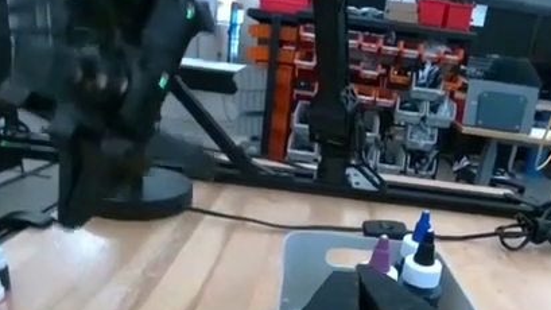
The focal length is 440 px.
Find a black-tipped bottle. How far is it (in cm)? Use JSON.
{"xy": [423, 268], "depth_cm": 31.6}
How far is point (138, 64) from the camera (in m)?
0.32
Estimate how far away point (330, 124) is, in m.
0.69
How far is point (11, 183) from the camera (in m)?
2.74
